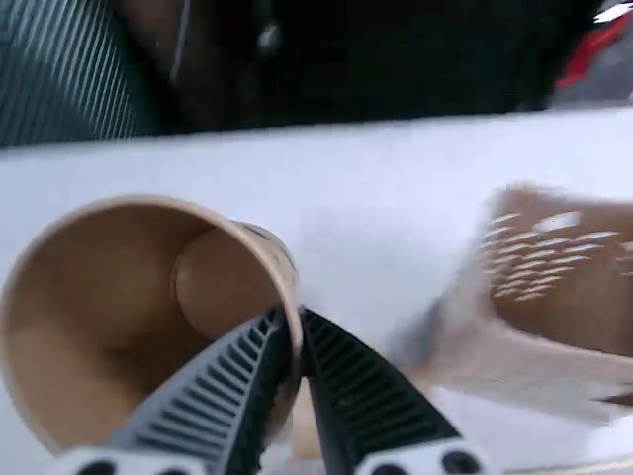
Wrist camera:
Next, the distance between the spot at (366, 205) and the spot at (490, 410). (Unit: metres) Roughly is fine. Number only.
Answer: 0.19
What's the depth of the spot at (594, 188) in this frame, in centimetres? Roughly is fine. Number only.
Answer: 39
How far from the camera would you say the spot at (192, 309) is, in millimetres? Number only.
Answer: 227
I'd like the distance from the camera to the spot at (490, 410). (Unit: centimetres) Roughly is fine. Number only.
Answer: 32
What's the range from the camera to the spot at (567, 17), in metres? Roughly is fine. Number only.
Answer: 0.51
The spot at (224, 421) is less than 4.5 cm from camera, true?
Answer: no
